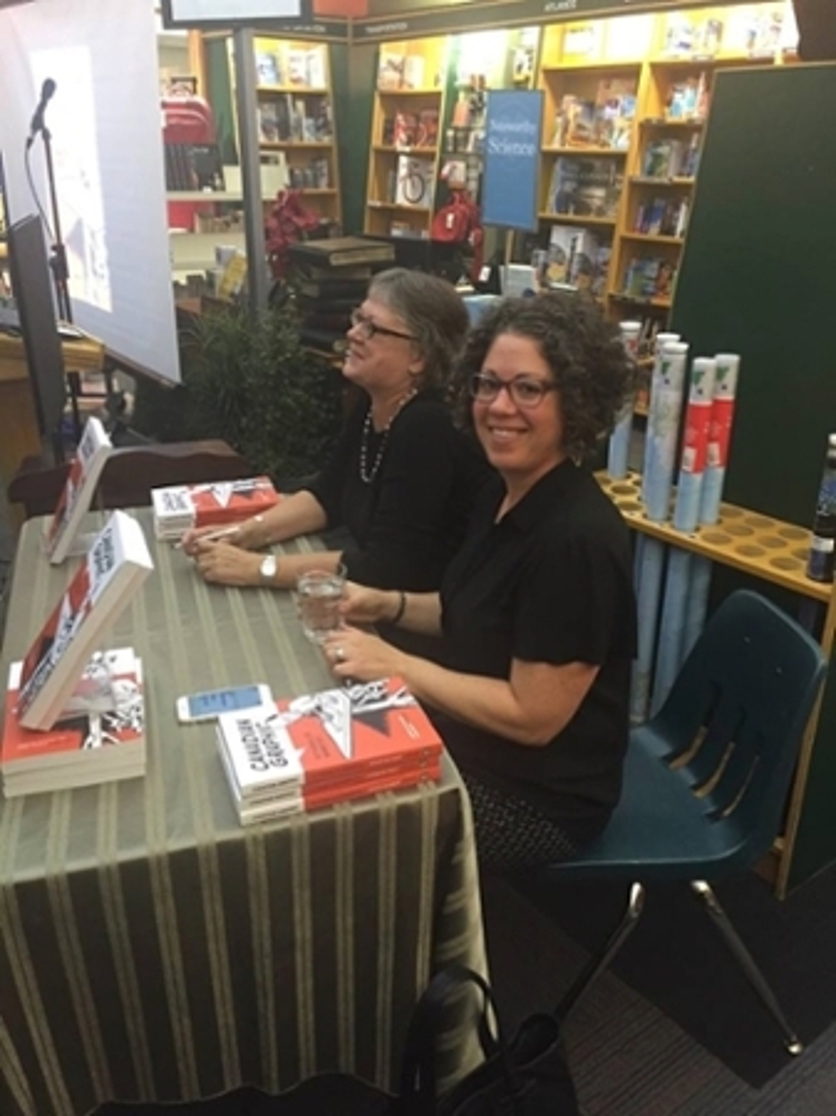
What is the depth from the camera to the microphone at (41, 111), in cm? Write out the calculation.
Edge pixels: (50, 77), (33, 138)
Actual span across the line of sight ≈ 25.3 cm
Span in pixels = √((50 - 33)² + (138 - 77)²) = 63 px
Focal length ≈ 920 px
Distance = focal length × actual span / span in pixels = 920 × 25.3 / 63 = 369.5 cm
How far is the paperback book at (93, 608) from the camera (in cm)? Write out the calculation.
Edge pixels: (141, 528), (19, 721)
Actual span across the line of sight ≈ 27.7 cm
Span in pixels = √((141 - 19)² + (721 - 528)²) = 228 px
Distance = focal length × actual span / span in pixels = 920 × 27.7 / 228 = 111.8 cm
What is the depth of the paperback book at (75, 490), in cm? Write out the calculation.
Edge pixels: (102, 424), (51, 563)
Actual span across the line of sight ≈ 26.2 cm
Span in pixels = √((102 - 51)² + (563 - 424)²) = 148 px
Distance = focal length × actual span / span in pixels = 920 × 26.2 / 148 = 162.9 cm
